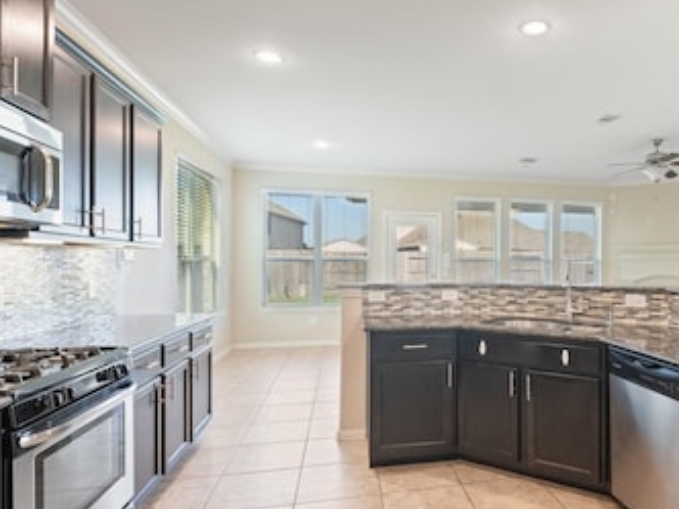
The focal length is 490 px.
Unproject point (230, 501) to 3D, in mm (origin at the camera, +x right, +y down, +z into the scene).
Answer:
(-527, 1343, 2858)

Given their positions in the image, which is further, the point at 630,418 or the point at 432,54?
the point at 432,54

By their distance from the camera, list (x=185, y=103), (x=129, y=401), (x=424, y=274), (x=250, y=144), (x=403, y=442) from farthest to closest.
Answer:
(x=424, y=274)
(x=250, y=144)
(x=185, y=103)
(x=403, y=442)
(x=129, y=401)

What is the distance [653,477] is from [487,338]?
3.79 feet

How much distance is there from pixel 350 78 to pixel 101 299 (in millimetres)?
2338

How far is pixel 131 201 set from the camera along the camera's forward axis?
11.7ft

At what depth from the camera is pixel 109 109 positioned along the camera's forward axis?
3284 mm

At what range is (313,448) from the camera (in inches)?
139

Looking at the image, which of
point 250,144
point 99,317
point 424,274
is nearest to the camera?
point 99,317

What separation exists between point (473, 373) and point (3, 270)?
2.48m

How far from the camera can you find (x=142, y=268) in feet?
14.7

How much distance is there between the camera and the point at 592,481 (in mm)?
2378

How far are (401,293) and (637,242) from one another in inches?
251

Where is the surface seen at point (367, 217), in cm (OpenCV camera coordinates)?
(55, -55, 767)

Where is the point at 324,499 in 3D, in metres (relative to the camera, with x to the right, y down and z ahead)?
(-0.04, 1.34, 2.75)

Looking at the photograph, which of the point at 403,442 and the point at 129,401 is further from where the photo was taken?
the point at 403,442

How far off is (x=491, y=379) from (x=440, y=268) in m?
5.00

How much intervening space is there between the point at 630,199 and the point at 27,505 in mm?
8663

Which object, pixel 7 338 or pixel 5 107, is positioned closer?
pixel 5 107

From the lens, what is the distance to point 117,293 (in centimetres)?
404

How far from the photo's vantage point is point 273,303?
755cm

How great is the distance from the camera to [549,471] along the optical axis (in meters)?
2.55

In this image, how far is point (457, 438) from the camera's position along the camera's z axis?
3.01 metres
